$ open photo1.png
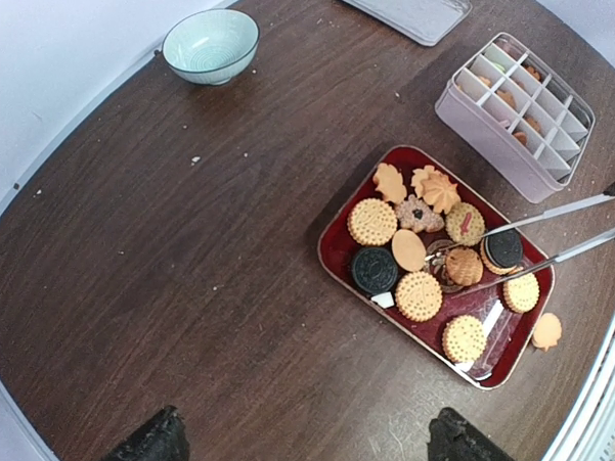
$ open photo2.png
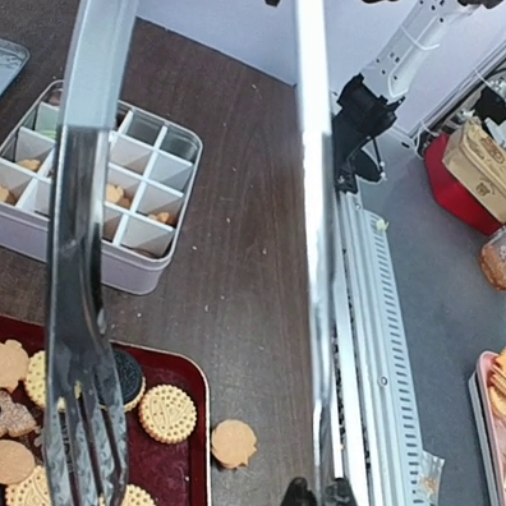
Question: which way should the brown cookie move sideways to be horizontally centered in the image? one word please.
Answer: Right.

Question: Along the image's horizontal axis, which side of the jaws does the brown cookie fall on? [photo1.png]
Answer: Right.

